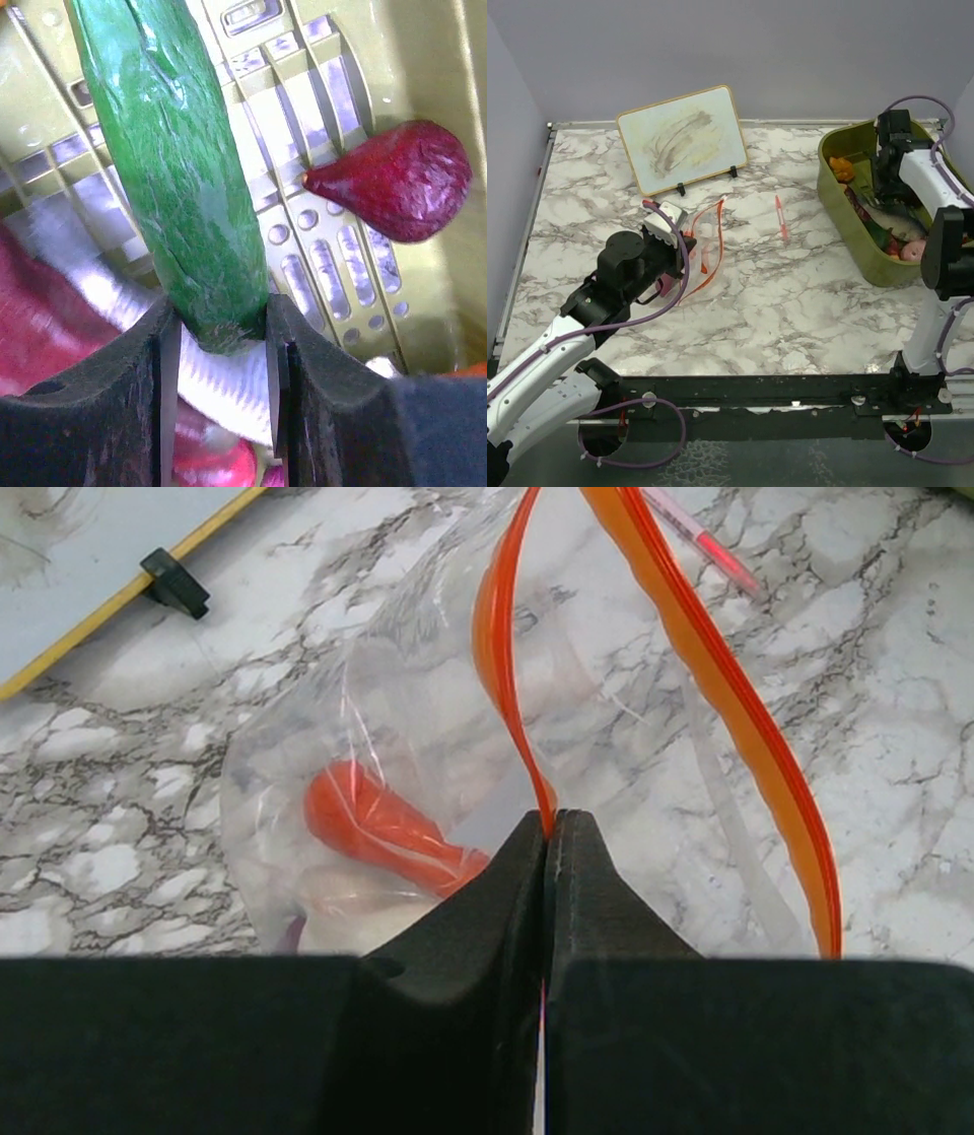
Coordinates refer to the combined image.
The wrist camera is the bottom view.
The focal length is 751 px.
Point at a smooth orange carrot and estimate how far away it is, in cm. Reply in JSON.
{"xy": [371, 825], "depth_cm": 31.8}
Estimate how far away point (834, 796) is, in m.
0.367
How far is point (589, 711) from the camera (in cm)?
37.7
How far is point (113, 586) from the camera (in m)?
0.351
